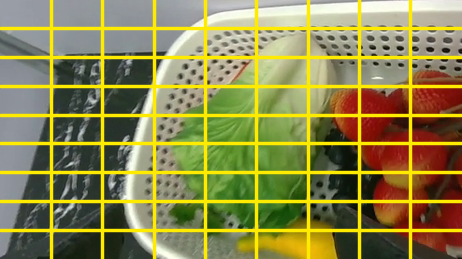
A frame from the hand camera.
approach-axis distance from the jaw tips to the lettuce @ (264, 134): 12.1 centimetres
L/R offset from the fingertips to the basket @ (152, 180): Left by 7.8 centimetres
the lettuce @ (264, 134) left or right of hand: Right
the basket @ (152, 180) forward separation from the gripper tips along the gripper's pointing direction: 15.4 centimetres
